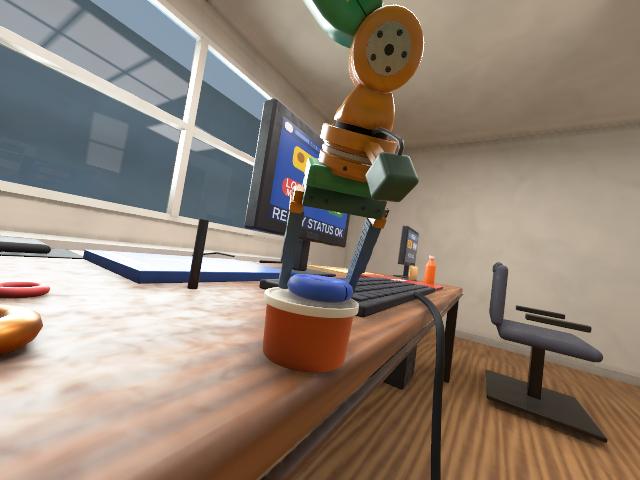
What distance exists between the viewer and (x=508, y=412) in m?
1.618

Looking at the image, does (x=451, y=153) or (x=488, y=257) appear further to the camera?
(x=451, y=153)

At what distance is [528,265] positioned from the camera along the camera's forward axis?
119.80 inches

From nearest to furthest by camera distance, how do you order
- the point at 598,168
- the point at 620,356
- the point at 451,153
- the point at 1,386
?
the point at 1,386 → the point at 620,356 → the point at 598,168 → the point at 451,153

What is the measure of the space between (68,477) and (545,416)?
226.9cm

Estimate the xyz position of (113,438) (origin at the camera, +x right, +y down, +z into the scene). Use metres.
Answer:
(-0.112, 0.108, 0.133)

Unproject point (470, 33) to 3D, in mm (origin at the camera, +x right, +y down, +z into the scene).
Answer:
(1194, -1638, 1954)

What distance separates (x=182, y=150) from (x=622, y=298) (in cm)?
451.7

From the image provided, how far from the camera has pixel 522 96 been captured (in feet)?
8.328

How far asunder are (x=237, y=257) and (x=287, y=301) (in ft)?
6.294

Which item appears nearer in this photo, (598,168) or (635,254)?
(635,254)

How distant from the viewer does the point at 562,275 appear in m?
2.867

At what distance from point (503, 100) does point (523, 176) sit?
1089 millimetres

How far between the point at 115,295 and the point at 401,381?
5.969 feet

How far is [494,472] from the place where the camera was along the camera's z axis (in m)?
1.102

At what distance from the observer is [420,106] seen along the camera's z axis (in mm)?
2930

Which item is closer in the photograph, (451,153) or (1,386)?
(1,386)

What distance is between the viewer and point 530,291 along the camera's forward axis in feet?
9.853

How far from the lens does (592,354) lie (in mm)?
1443

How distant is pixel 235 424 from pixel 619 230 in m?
4.150

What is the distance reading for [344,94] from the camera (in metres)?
2.912

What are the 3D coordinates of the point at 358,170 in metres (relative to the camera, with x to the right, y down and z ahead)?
(0.033, -0.059, 0.209)

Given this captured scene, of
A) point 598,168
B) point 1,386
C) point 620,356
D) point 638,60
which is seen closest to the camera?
point 1,386
